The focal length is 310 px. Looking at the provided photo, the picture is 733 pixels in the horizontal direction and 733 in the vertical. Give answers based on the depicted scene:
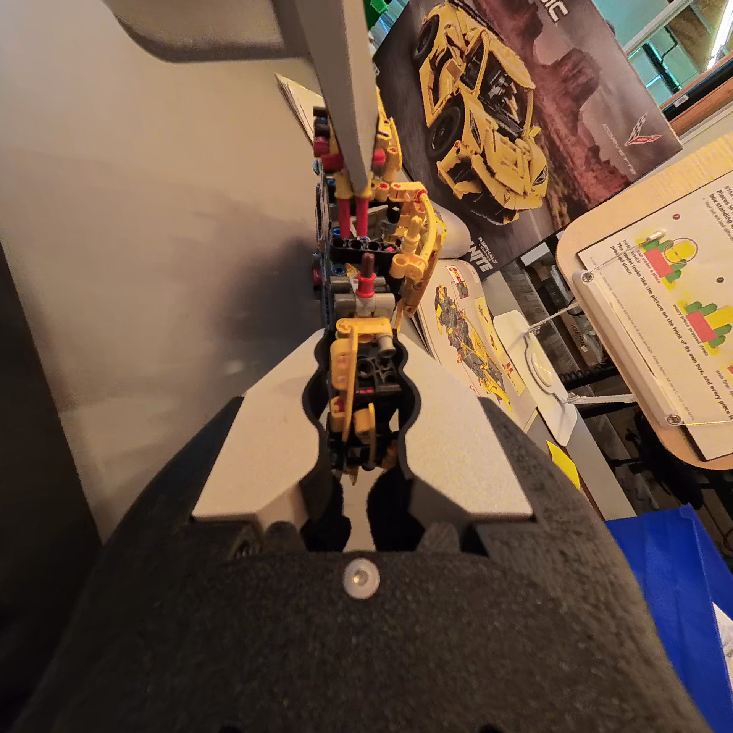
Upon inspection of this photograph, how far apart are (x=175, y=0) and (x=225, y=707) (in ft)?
0.441

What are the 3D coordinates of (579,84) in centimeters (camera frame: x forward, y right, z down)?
(37.1, 25.7, -34.0)

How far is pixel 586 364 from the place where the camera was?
3341mm

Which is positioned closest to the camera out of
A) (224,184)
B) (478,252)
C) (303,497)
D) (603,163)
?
(303,497)

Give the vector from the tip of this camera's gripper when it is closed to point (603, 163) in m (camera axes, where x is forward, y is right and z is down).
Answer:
(0.232, 0.296, -0.239)

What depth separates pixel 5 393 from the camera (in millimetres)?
109

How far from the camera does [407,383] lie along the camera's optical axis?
0.101 m

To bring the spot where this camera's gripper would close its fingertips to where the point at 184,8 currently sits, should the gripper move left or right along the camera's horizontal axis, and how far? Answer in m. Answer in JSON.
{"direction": "left", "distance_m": 0.042}

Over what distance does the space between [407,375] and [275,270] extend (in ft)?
0.587

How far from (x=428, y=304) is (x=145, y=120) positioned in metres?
0.279

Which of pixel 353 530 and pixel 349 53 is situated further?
pixel 353 530

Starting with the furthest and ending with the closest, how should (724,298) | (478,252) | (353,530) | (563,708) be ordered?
(478,252) > (724,298) > (353,530) > (563,708)

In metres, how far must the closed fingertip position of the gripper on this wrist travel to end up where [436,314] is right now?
0.221

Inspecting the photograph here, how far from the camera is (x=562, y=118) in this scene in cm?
38.9

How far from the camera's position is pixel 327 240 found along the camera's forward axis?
0.506 ft

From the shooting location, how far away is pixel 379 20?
0.887 m

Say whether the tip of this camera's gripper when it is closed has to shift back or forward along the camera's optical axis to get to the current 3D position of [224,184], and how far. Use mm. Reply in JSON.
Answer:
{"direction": "forward", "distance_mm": 89}

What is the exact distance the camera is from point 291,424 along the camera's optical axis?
0.276 ft

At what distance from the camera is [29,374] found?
11.7 cm

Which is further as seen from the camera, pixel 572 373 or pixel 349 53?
pixel 572 373

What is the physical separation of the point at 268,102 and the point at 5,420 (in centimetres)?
37.4

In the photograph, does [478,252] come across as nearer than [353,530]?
No

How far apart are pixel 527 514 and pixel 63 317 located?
7.83 inches

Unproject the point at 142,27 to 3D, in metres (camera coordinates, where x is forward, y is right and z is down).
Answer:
(0.074, -0.054, -0.081)

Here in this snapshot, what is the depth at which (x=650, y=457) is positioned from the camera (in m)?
1.955

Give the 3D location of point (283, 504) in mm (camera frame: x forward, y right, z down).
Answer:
(65, -18, 29)

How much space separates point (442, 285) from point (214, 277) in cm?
26.3
